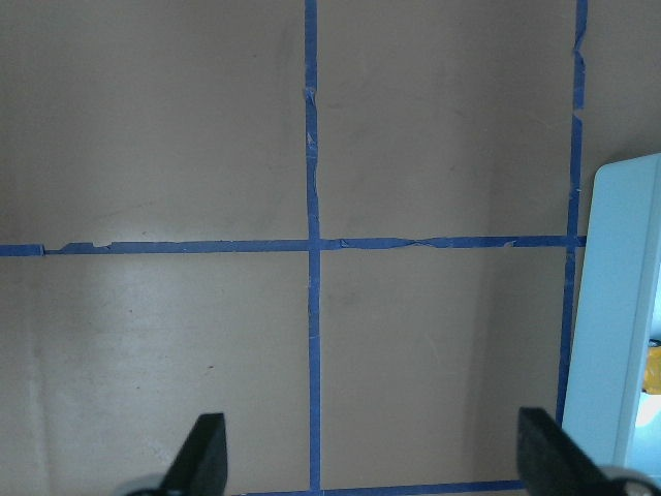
Is the separation between the spot at (438,468) and the camera under 300 mm? -> no
Is the spot at (461,479) more distant from the camera than 300 mm? -> yes
Does the spot at (615,407) lie beyond 900 mm of the camera? -> no
From the camera, how far is the spot at (571,137)? Give it in millimeters. Reply in plain English. -> The camera is separated from the spot at (571,137) by 431 mm.
What's the distance from my viewpoint to the spot at (433,240)? Give it in millimeters. Reply in plain English. -> In this image, the depth of the spot at (433,240) is roughly 434 mm.
What depth does the camera see the spot at (553,309) at? Give it in millimeters. Reply in plain English. -> The scene depth at the spot at (553,309) is 451 mm.
From this vantage point, how far off is the spot at (325,94)? Give it in millimeters. Reply in plain English. -> From where the picture was taken, the spot at (325,94) is about 410 mm away.
